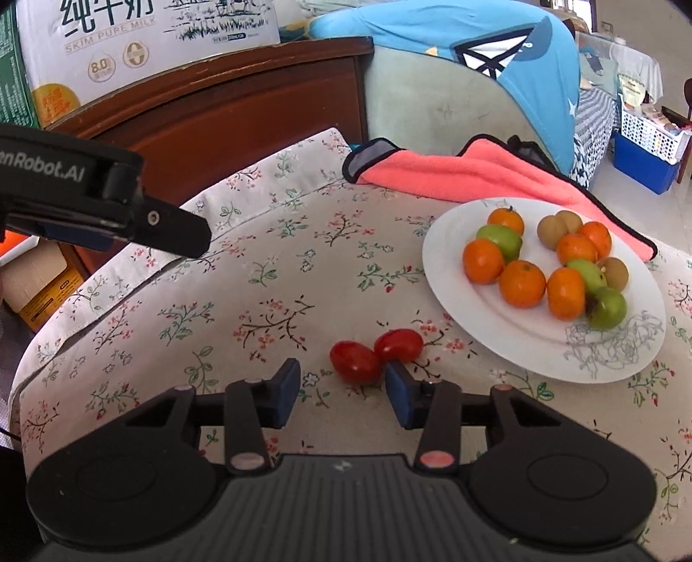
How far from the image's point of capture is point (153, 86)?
0.724 feet

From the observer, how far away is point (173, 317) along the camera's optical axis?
0.741 feet

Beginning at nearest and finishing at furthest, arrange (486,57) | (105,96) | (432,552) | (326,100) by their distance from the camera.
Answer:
1. (432,552)
2. (105,96)
3. (486,57)
4. (326,100)

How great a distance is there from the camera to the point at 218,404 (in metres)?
0.084

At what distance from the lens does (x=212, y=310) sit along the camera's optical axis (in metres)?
0.226

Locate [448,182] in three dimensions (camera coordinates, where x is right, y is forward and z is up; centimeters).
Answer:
(11.1, 30.6, 11.2)

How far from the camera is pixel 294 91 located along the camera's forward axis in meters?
0.349

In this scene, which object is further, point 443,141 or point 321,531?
point 443,141

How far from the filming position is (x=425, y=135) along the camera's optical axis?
41.5 cm

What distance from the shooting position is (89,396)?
17.5cm

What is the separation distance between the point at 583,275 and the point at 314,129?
1.214 ft

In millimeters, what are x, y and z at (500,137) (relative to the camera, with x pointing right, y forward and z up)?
(199, 334, 192)

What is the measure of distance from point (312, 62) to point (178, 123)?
7.67 inches

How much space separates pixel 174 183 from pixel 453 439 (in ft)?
1.132

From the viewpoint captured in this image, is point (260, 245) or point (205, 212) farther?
point (205, 212)

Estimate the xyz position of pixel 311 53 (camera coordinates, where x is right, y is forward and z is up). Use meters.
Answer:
(-0.037, 0.320, 0.295)

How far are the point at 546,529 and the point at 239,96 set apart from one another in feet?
1.317

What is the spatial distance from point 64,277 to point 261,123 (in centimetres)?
35.7

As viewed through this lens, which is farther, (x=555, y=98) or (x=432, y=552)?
(x=555, y=98)

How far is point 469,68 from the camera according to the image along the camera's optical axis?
1.001ft

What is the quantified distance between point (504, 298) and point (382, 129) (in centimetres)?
38.3

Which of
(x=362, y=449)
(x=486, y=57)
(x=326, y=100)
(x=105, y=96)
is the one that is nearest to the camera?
(x=362, y=449)

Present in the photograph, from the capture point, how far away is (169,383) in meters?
0.182
